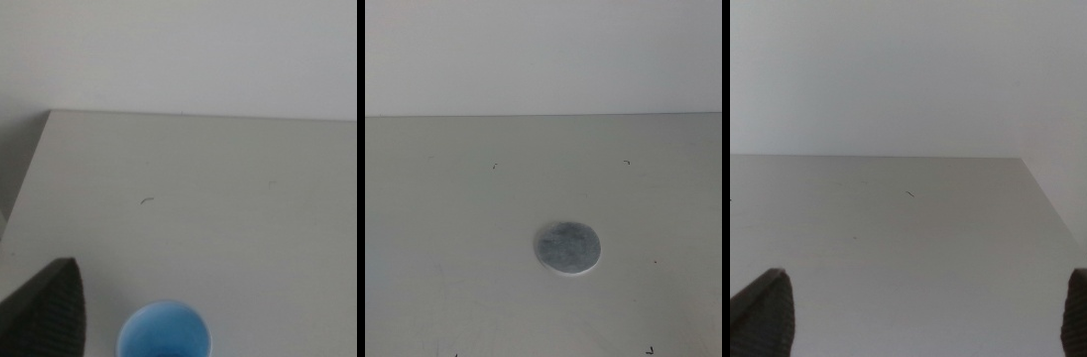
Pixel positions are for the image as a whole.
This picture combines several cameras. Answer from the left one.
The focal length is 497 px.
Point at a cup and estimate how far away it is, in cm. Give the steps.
Position in the image: (162, 333)
Edges: (121, 329), (207, 329)
Apparent size = 207 - 121 = 86 px
Real size ≈ 6.5 cm
Distance from the camera = focal length * real size / apparent size = 497 * 6.5 / 86 = 37.6 cm
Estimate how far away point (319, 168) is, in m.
0.615
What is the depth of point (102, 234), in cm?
53.3
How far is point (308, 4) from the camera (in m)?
0.552
